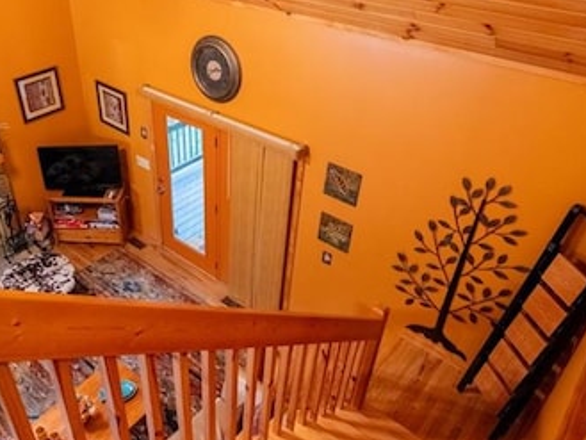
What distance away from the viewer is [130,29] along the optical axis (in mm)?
4338

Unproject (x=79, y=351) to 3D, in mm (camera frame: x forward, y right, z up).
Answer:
(890, -398, -244)

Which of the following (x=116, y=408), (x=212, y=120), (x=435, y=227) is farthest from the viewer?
(x=212, y=120)

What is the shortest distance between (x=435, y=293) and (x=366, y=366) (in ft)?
3.15

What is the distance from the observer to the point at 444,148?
3.22 metres

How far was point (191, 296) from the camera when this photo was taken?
16.7 feet

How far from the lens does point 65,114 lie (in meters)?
5.10

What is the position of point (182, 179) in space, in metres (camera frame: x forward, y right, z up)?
(5.77, -1.32, 0.49)

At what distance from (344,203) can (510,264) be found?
114cm

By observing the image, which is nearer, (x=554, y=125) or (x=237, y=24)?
(x=554, y=125)

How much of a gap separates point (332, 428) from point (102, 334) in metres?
2.17

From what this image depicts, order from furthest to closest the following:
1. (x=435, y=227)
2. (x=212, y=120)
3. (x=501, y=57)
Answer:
(x=212, y=120)
(x=435, y=227)
(x=501, y=57)

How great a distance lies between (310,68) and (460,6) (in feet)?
4.05

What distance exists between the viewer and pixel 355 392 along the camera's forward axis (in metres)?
3.24

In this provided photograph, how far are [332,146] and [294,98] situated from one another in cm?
44

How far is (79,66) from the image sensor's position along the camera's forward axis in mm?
5006

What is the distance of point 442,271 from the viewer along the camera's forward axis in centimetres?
364

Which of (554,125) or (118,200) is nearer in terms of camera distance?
(554,125)

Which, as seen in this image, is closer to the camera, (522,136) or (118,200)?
(522,136)

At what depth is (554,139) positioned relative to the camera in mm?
2865

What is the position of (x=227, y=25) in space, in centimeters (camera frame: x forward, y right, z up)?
(372, -51, 147)

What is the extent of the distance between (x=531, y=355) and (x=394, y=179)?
131 centimetres

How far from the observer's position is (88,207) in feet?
17.6
